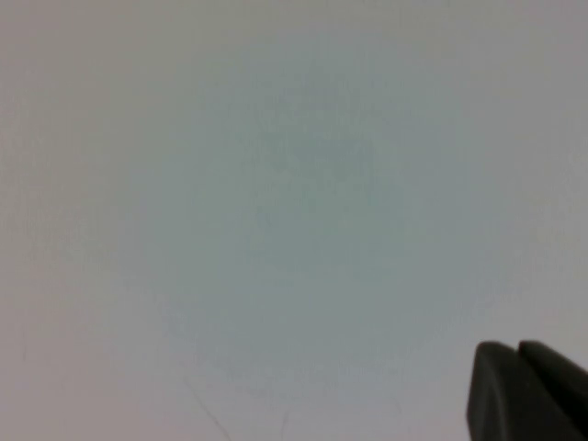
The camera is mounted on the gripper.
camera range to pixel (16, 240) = 46.1 centimetres.
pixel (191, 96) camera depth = 43.0 centimetres.
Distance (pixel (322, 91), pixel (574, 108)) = 18.2 centimetres.
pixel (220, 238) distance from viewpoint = 44.2 centimetres.
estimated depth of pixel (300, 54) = 41.7 centimetres.
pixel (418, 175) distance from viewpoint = 41.8 centimetres.
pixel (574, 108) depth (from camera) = 40.2 centimetres.
